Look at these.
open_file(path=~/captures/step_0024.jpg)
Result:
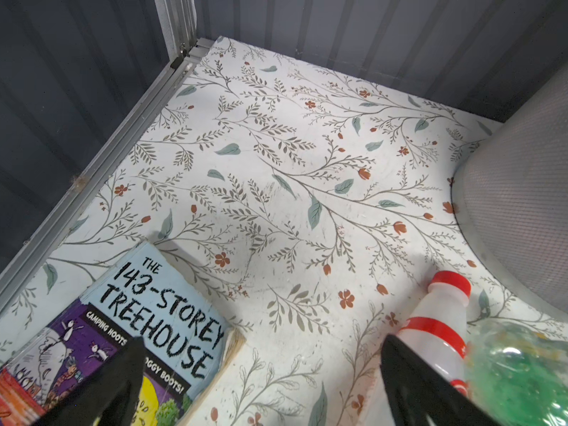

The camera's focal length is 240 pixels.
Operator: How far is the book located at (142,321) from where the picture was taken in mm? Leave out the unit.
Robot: 181
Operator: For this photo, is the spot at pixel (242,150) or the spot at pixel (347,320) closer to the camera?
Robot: spot at pixel (347,320)
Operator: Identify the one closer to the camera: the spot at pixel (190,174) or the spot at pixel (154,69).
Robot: spot at pixel (190,174)
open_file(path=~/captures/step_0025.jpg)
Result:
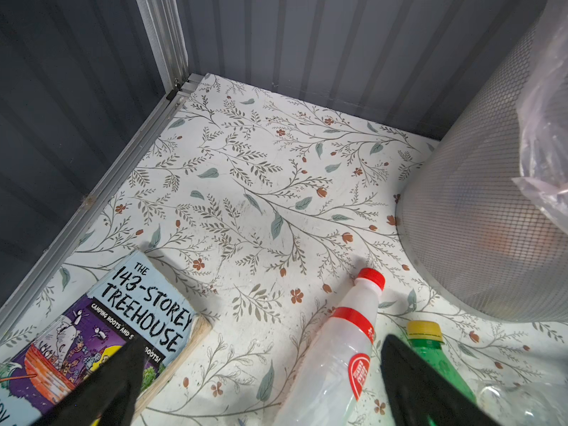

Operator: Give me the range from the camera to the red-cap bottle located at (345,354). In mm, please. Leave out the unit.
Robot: 228
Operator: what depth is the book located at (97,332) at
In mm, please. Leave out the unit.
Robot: 226
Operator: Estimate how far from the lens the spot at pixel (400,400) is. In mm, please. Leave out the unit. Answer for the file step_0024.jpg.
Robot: 86
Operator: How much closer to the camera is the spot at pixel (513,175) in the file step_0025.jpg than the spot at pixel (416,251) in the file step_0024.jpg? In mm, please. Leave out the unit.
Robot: 77
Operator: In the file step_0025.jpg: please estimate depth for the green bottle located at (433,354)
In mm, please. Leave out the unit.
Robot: 248
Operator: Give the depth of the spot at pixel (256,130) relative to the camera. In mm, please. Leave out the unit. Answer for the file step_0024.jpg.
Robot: 320
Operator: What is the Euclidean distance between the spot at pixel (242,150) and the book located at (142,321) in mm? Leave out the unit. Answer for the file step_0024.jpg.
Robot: 206
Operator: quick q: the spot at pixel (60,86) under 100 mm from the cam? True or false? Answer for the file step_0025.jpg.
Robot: False
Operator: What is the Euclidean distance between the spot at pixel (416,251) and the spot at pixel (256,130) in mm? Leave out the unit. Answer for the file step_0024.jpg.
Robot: 235
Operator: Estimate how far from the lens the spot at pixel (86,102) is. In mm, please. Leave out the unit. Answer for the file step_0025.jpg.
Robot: 322
